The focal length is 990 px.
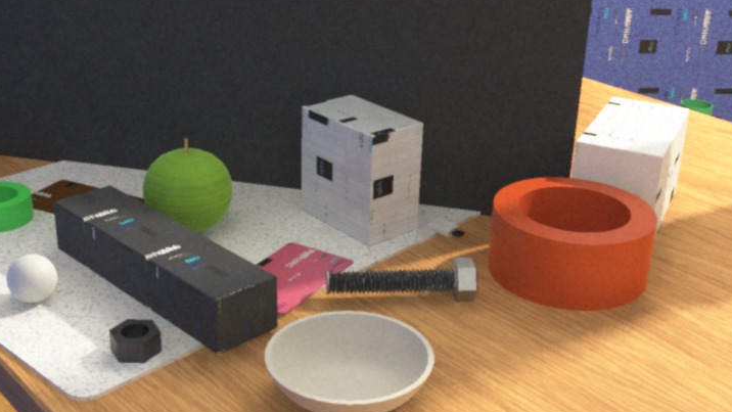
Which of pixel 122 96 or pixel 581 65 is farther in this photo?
pixel 122 96

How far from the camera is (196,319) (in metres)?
0.580

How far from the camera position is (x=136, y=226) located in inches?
25.33

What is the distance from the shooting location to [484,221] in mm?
760

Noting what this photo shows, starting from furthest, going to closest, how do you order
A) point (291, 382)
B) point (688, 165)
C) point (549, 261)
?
point (688, 165) → point (549, 261) → point (291, 382)

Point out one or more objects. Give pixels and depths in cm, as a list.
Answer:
- bolt [410,281]: 63.6 cm
- ball [31,278]: 60.6 cm
- plug [446,228]: 72.5 cm

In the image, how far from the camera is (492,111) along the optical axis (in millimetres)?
735

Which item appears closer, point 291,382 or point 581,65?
point 291,382

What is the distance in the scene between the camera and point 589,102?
40.91 inches

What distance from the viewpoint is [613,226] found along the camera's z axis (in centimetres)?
69.4

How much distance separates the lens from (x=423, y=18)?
0.719 metres

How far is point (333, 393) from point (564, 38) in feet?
1.039

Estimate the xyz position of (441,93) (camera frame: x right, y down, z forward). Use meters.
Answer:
(0.056, -0.084, 0.739)

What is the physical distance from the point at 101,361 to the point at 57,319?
58 mm

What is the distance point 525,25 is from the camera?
27.70 inches

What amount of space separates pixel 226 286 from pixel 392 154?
17.4 cm

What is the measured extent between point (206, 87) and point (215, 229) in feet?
0.409

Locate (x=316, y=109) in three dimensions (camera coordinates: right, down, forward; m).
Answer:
(-0.036, -0.070, 0.719)
